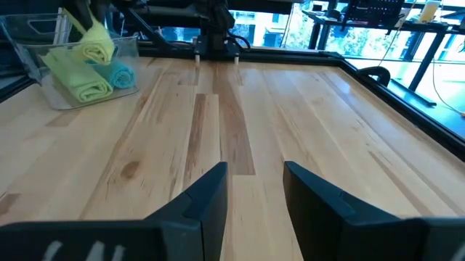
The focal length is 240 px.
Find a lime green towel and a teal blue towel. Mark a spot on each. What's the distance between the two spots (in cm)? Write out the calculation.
Lime green towel: pixel (89, 87), depth ≈ 39.5 cm
Teal blue towel: pixel (117, 72), depth ≈ 43.7 cm
Offset across the image ≈ 4.3 cm
Depth offset = 43.7 - 39.5 = 4.2 cm
Total distance = √(offset across the image² + depth offset²) = √(4.3² + 4.2²) = 6.0 cm
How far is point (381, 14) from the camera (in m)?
2.057
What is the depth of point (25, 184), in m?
0.252
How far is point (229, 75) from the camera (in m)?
0.575
